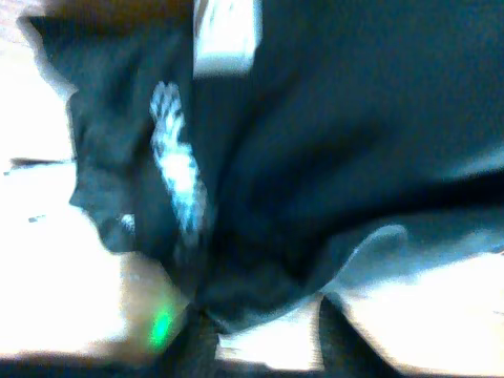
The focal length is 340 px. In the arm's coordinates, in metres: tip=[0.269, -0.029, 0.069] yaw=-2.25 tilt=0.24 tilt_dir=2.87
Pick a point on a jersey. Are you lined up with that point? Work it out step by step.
Jersey: pixel (350, 125)
Where the gripper would land: (249, 165)
Gap right in the image ≈ 0.042 m
Gap up in the image ≈ 0.018 m
Image right, in the arm's axes = (cos(yaw), sin(yaw)) = (cos(-2.25), sin(-2.25)) = (-0.628, -0.778)
Image up, in the arm's axes = (-sin(yaw), cos(yaw)) = (0.778, -0.628)
Move = gap right · image right + gap up · image up = 0.042 · (-0.628, -0.778) + 0.018 · (0.778, -0.628) = (-0.012, -0.044) m
Goal = tip + move = (0.269, -0.029) + (-0.012, -0.044) = (0.257, -0.073) m
Distance to move = √((-0.012)² + (-0.044)²) = 0.046 m
Lined up (within 0.02 m)? 0.046 ≥ 0.02, so no
